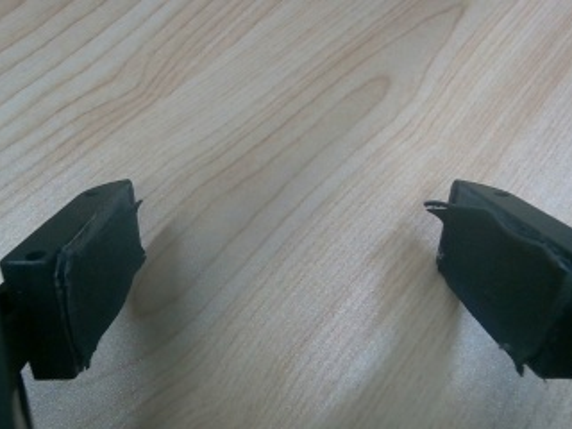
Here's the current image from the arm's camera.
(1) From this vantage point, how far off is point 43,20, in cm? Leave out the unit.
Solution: 13.3
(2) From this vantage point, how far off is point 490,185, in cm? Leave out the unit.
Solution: 11.8
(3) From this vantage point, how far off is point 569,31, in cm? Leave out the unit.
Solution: 14.5
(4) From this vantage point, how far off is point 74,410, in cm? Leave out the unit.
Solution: 8.6
